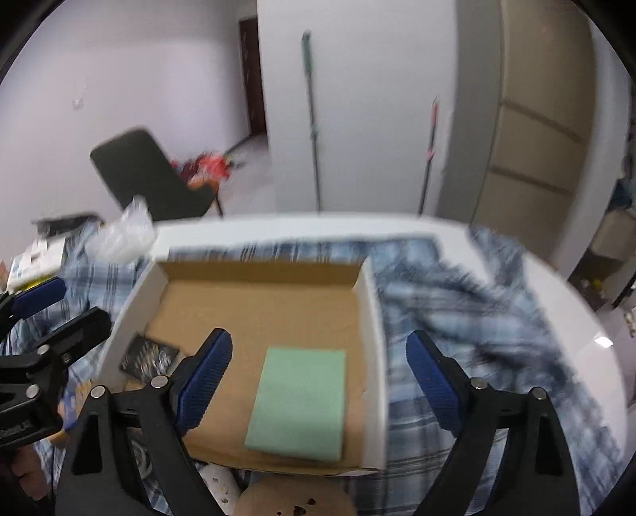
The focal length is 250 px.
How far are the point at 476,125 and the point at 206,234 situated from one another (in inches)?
39.75

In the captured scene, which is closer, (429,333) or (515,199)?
(429,333)

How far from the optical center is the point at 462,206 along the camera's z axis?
3.037ft

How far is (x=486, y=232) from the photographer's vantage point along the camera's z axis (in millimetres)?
324

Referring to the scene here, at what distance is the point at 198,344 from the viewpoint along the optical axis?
21.1cm

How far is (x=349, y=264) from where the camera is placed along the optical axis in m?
0.23

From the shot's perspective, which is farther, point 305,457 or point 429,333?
point 429,333

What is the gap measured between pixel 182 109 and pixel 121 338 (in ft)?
8.92

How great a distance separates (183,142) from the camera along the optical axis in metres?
2.08

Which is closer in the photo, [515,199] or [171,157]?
[515,199]

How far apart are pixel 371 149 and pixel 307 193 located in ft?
1.47

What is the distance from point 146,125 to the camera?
1494 mm

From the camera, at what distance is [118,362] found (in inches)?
6.50

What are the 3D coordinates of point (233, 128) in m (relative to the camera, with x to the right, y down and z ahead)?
(-1.230, -2.040, 3.079)

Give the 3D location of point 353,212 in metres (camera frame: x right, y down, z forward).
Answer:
(0.217, -0.311, 1.399)

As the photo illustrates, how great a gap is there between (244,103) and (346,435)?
14.026 ft

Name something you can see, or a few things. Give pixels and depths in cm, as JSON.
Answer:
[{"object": "cloth", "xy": [457, 318], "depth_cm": 19.8}, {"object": "box", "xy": [374, 337], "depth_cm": 17.8}, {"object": "black packet", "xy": [149, 355], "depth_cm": 17.5}]

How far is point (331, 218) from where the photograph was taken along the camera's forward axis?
370 millimetres
